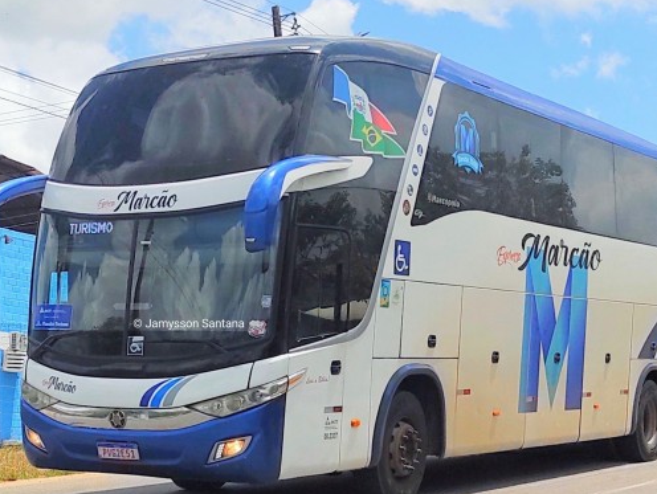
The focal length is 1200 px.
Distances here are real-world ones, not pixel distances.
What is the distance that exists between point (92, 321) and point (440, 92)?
4.34 metres

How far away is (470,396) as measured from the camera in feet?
41.9

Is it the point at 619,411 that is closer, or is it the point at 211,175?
the point at 211,175

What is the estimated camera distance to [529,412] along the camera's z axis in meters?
13.9

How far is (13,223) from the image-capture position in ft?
91.9

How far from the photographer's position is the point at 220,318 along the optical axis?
1005cm

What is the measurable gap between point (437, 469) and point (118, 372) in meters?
6.51

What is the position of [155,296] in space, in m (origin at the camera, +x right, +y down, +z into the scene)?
(-1.48, 0.42, 10.33)

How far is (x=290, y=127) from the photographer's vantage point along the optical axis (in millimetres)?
10393

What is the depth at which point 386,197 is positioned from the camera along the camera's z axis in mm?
11354

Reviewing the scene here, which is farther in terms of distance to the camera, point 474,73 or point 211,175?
point 474,73

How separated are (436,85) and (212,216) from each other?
10.7 feet

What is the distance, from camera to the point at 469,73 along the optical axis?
13.2 meters

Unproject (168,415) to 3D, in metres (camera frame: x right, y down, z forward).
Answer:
(-1.32, 1.39, 9.95)

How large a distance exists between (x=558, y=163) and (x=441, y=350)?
3.65m

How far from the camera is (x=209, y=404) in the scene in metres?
9.89

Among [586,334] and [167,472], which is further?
[586,334]

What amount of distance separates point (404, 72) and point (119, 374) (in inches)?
162

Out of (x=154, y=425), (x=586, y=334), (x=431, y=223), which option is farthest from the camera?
(x=586, y=334)

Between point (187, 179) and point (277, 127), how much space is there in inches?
35.6

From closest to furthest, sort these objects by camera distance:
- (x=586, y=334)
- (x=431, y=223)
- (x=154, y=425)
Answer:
(x=154, y=425), (x=431, y=223), (x=586, y=334)

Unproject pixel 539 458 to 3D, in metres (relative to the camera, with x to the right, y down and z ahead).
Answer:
(3.12, 3.13, 17.67)

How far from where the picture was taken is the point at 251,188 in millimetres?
9442
